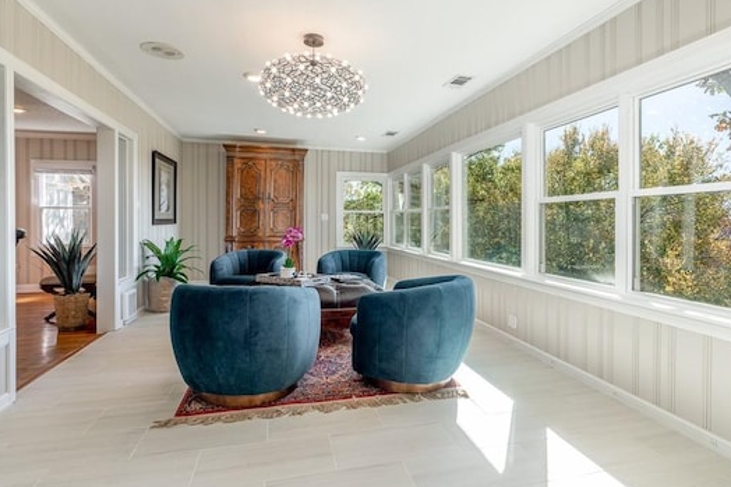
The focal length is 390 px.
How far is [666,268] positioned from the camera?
234 cm

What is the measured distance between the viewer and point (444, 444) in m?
2.13

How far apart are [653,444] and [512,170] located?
8.23 feet

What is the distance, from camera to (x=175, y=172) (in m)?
6.38

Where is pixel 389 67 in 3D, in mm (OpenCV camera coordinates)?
(234, -1644, 3566)

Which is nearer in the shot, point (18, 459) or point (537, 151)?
point (18, 459)

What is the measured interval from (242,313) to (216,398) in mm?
661

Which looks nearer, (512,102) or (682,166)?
(682,166)

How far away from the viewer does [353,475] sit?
1896 millimetres

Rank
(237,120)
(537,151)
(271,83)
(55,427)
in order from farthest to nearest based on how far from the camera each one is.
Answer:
(237,120) > (537,151) > (271,83) > (55,427)

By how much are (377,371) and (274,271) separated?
272cm

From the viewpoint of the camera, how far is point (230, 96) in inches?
178

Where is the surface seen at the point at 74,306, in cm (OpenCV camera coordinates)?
(-305, 65, 432)

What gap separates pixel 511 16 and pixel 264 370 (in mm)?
2867

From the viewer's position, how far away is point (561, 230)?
323 centimetres

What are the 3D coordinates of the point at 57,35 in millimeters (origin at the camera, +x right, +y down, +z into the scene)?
(-2329, -1586, 3014)

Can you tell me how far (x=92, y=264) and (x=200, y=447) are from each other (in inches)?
195

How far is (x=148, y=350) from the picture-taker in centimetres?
369

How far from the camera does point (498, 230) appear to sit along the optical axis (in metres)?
4.13

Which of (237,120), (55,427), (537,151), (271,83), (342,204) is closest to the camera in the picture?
(55,427)

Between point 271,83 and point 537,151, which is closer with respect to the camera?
point 271,83

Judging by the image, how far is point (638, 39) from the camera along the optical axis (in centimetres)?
234

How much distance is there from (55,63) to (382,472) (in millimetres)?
3609
